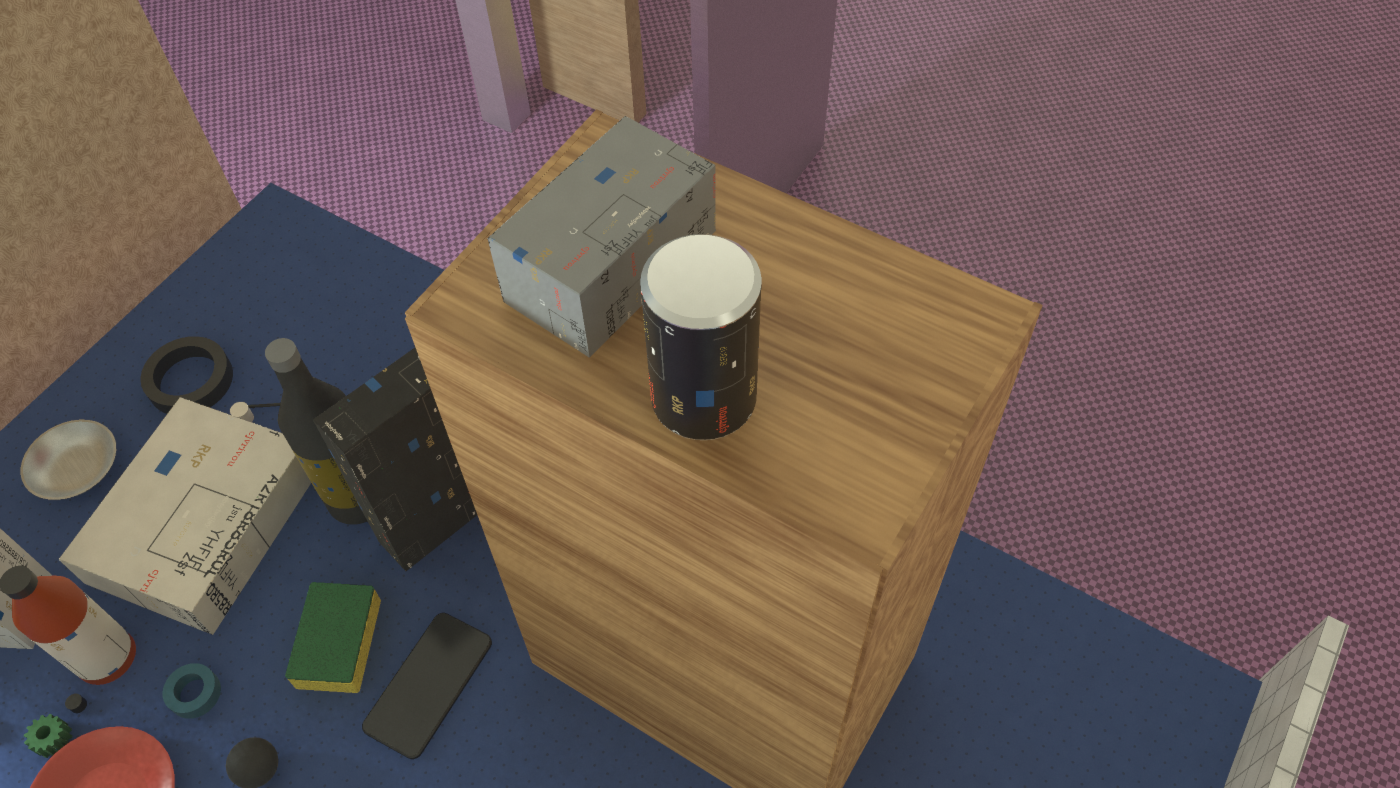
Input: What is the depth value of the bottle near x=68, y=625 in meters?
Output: about 1.20 m
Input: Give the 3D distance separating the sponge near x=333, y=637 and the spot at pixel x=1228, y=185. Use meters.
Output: about 2.37 m
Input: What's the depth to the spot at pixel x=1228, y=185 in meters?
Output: about 2.82 m
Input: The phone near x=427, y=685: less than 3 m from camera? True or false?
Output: true
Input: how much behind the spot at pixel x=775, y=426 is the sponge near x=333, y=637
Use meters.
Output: about 0.56 m
